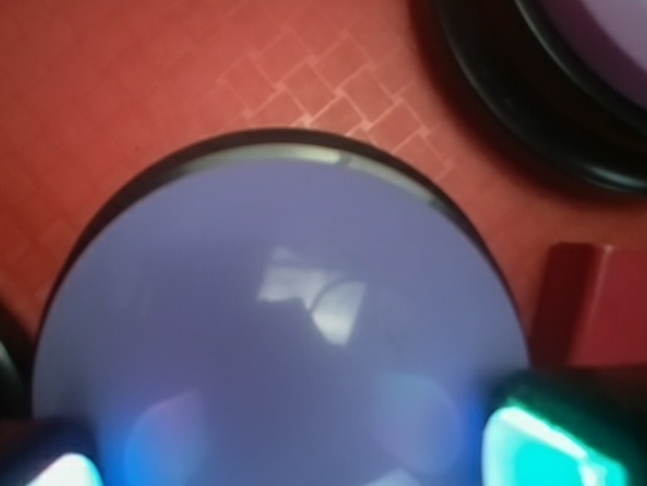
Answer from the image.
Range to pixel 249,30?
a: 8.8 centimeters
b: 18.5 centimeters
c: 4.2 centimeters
a

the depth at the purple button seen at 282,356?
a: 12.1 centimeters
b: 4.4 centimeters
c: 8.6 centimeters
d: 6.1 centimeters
d

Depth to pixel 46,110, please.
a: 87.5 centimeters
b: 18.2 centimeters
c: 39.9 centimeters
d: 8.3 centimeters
d

